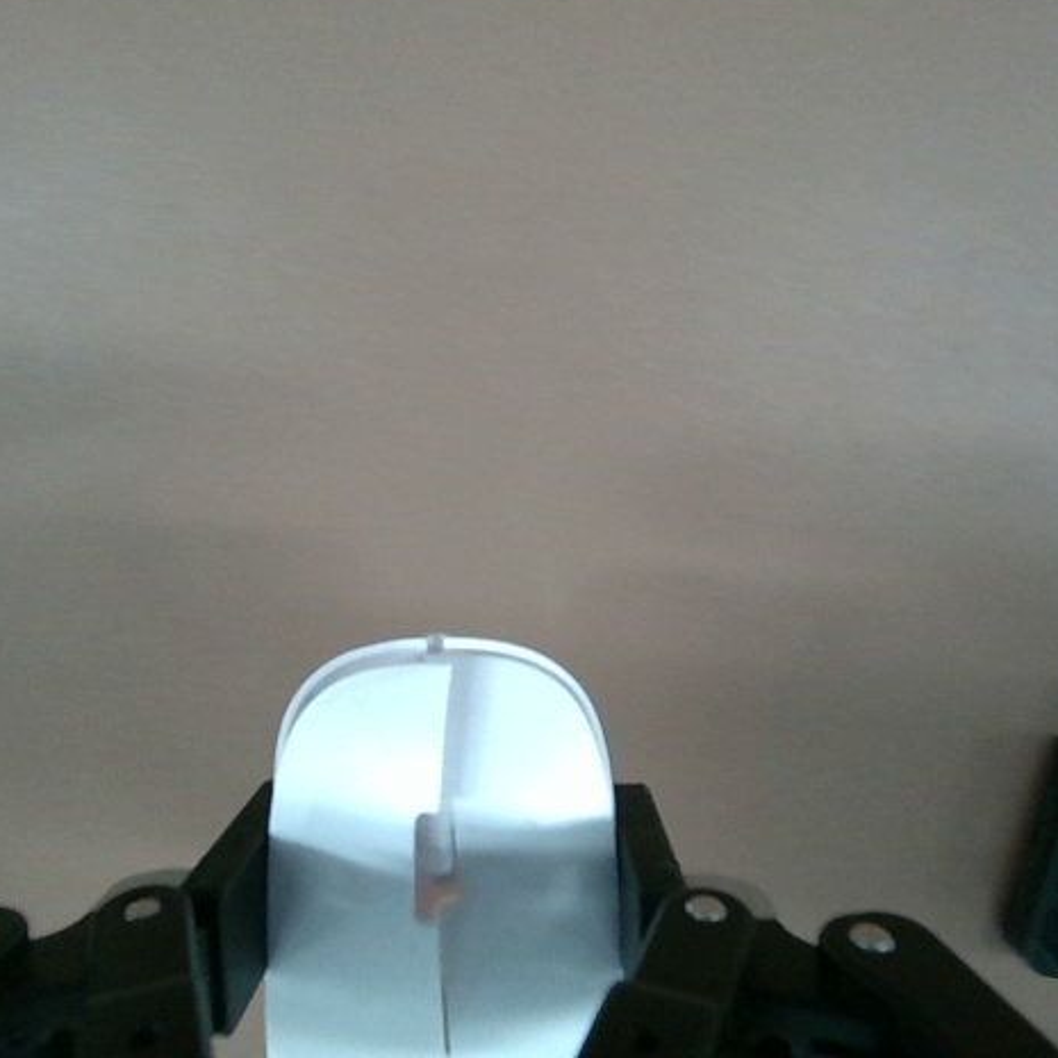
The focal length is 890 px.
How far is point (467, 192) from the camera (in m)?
0.271
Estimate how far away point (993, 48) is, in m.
0.263
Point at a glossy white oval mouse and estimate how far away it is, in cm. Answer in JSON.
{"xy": [442, 831], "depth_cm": 13.6}
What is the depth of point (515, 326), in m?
0.279
